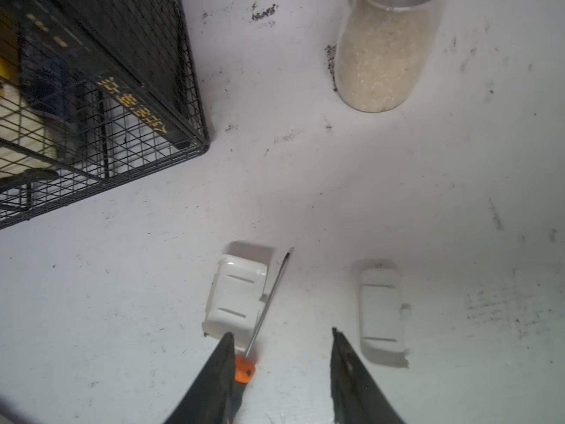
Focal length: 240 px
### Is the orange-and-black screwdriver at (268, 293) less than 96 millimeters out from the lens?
Nope.

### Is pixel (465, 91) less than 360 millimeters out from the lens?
Yep.

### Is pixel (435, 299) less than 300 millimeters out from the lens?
Yep.

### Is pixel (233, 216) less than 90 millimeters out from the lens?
Nope.

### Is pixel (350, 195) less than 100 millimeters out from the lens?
Nope.

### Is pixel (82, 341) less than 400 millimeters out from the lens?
Yep.

